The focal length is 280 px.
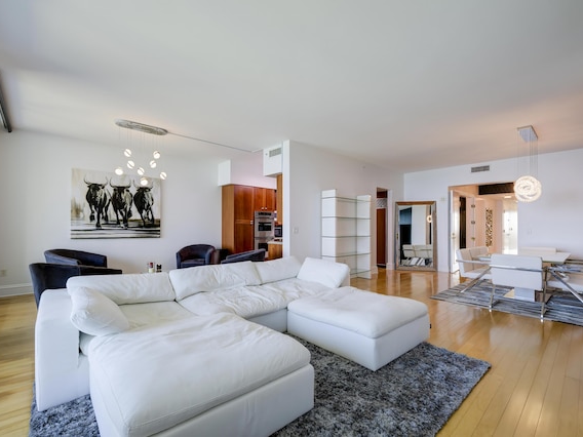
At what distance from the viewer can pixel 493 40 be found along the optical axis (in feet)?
7.94

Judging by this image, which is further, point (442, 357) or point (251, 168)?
point (251, 168)

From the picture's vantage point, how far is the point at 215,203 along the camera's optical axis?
23.0 feet

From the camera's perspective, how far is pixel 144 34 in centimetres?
230

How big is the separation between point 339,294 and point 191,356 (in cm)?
202

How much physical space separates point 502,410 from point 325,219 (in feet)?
13.5

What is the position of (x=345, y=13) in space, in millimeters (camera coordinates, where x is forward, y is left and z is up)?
(2113, -395, 1518)

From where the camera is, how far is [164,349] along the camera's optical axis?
1650 millimetres

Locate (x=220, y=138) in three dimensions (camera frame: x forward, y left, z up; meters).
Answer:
(5.08, 1.30, 1.44)

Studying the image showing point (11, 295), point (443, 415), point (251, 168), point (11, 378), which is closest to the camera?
point (443, 415)

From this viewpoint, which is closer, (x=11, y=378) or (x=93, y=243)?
(x=11, y=378)

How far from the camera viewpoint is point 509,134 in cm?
489

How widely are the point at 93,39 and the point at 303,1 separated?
1.80m

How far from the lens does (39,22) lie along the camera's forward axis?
216 cm

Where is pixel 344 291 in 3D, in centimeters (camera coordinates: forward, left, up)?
(339, -62, -87)

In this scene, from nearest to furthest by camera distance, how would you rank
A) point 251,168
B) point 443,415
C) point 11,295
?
point 443,415 → point 11,295 → point 251,168

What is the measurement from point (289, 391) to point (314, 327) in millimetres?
1144

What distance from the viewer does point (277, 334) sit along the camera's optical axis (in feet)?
6.52

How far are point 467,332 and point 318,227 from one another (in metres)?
3.08

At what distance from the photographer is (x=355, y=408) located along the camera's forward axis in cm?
188

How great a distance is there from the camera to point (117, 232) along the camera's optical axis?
5496 millimetres

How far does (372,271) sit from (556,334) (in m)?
3.66

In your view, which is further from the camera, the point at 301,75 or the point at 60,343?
the point at 301,75
